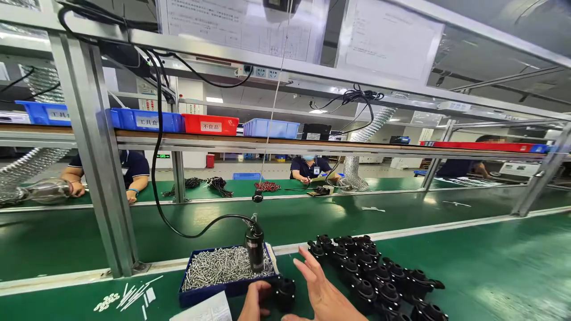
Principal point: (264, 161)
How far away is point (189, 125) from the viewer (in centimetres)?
34.3

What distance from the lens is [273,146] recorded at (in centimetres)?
40.9

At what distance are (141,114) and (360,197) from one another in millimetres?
1372

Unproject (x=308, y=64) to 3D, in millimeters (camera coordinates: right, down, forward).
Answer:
(101, -297, 321)

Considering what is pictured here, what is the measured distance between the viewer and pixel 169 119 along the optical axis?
0.331 m

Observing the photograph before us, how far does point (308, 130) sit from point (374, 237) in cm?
67.9

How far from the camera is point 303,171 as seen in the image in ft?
5.349

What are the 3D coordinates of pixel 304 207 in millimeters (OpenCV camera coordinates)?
(253, 379, 889)

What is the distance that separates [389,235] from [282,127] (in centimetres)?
79.9

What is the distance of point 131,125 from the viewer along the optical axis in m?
0.316

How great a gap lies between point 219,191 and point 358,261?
819mm

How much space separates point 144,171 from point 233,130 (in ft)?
3.877

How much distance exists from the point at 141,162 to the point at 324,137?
1.337 metres

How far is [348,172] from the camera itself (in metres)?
0.948

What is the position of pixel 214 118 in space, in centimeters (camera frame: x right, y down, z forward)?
(-12.7, -14.7, 35.3)

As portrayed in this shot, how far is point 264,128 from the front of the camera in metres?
0.369

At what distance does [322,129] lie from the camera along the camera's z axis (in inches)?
24.46

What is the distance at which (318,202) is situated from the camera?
3.126 feet
